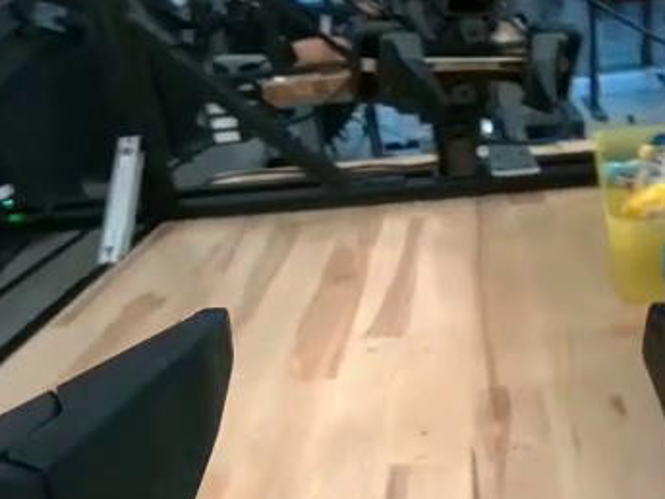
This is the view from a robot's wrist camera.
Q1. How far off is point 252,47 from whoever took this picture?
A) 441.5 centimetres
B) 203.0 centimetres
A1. B

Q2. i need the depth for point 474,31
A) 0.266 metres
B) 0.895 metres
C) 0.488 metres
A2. C

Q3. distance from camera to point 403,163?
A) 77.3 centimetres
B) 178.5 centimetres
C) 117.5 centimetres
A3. A

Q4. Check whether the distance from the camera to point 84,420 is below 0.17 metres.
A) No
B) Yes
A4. B

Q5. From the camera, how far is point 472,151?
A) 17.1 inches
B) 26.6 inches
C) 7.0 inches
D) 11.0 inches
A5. B

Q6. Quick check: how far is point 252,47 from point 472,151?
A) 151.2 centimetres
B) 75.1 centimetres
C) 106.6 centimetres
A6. A

